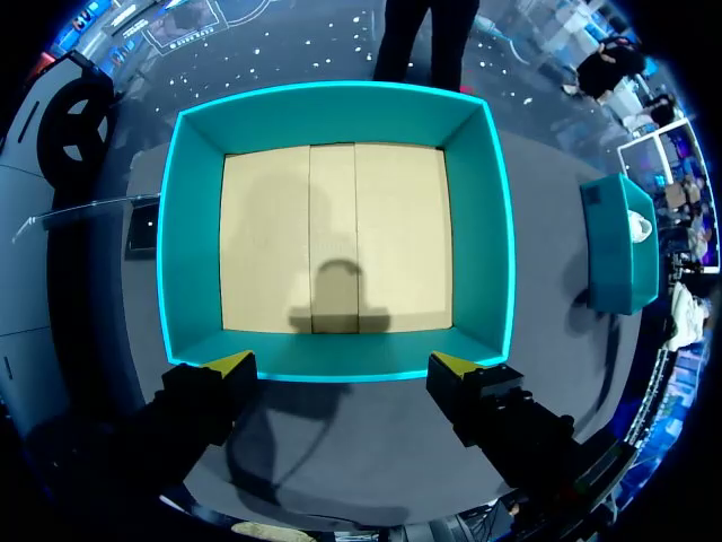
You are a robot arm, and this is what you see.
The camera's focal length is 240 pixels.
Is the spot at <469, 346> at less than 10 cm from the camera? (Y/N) N.
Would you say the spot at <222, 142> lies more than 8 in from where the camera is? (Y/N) Y.
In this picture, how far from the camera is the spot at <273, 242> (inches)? Approximately 12.9 in.
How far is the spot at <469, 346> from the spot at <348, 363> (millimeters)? Approximately 144 mm.
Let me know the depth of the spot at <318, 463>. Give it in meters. Approximately 0.339 m.
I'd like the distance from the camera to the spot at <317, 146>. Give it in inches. Approximately 12.8 in.
